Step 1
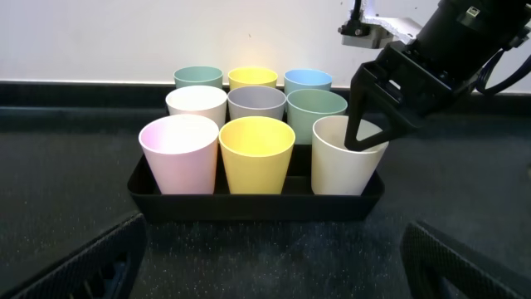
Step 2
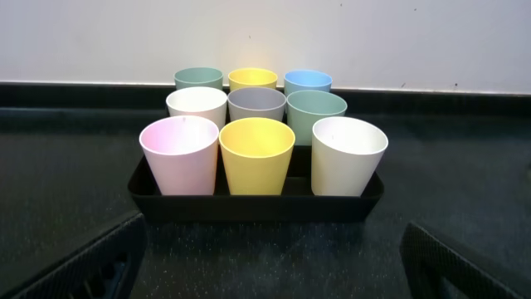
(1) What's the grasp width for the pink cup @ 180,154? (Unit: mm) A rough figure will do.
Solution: 64 millimeters
